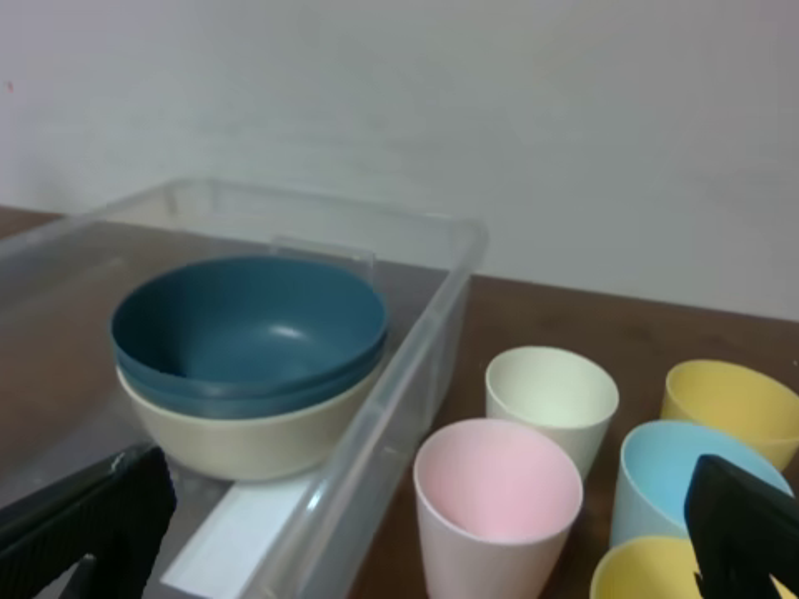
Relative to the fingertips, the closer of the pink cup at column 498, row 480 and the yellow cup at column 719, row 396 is the pink cup.
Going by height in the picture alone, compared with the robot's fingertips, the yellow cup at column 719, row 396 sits higher.
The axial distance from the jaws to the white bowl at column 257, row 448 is 16.5 cm.
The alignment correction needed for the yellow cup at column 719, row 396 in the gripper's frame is 19.1 cm right and 13.1 cm down.
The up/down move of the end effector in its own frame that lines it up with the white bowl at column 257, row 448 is 12.9 cm down.
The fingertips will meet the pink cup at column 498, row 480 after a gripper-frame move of 4.0 cm right, 13.8 cm down and 15.1 cm forward.
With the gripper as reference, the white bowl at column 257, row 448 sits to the left.
